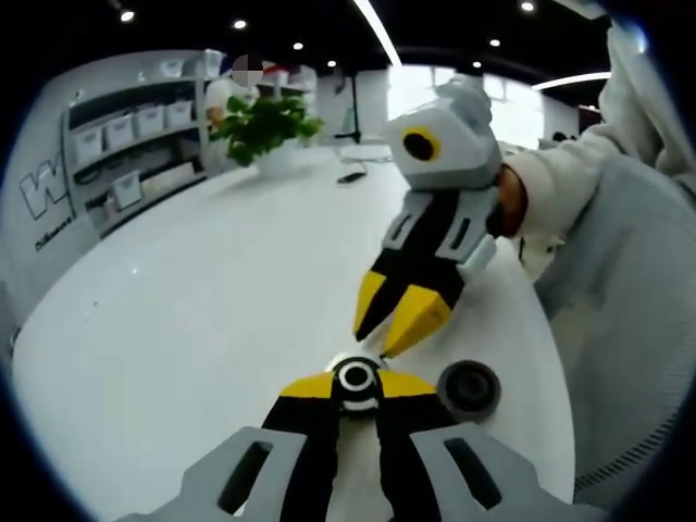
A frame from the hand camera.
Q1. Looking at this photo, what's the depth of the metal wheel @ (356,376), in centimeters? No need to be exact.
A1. The depth is 12 centimeters.

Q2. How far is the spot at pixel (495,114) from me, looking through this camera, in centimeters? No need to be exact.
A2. 344 centimeters.

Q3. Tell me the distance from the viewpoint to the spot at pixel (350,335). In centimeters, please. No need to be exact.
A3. The camera is 17 centimeters from the spot at pixel (350,335).

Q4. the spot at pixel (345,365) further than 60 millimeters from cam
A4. Yes.

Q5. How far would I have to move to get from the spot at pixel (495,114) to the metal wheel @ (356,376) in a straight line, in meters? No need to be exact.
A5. ~5.59 meters

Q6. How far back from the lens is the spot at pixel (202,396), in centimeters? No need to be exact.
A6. Looks like 12 centimeters.

